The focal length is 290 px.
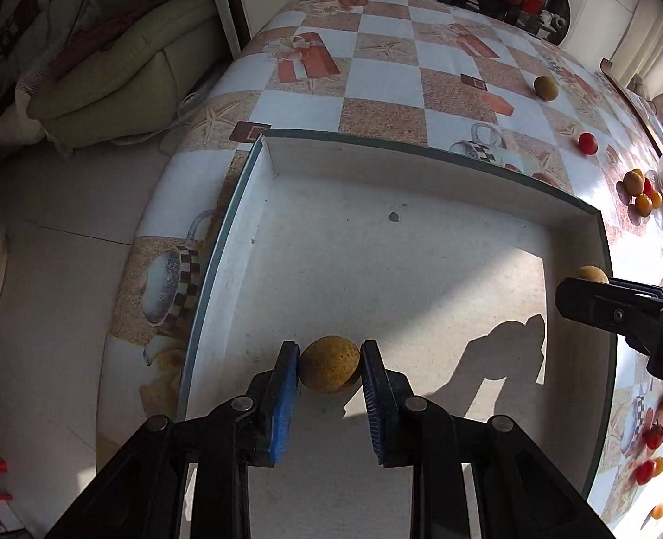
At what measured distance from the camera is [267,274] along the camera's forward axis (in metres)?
0.145

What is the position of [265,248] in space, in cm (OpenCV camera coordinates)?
(-3.5, -1.1, 15.0)

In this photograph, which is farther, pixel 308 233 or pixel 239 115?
pixel 239 115

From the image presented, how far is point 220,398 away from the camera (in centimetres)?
12.5

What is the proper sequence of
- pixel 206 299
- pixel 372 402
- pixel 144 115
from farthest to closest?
pixel 144 115 → pixel 206 299 → pixel 372 402

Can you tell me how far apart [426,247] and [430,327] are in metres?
0.042

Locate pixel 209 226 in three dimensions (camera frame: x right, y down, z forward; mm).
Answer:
(-70, -25, 153)

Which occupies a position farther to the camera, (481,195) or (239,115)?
(239,115)

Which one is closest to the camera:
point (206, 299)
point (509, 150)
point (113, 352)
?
point (206, 299)

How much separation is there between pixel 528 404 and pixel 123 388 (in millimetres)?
230

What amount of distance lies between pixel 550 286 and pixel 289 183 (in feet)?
0.559

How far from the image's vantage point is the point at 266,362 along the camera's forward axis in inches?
5.14

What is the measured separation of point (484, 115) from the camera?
0.601ft

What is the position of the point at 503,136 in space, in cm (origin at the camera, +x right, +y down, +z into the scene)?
(13.4, -10.4, 17.6)

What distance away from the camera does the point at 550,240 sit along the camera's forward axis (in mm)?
146

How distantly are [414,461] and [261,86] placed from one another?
251 millimetres

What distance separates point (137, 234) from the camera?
0.511 ft

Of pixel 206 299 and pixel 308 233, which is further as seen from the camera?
pixel 308 233

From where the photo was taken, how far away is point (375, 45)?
219 millimetres

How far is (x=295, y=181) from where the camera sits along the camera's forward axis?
0.162 metres

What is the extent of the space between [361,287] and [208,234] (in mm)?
90

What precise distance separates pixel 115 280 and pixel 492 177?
1.037 meters

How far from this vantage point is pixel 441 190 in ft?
0.488
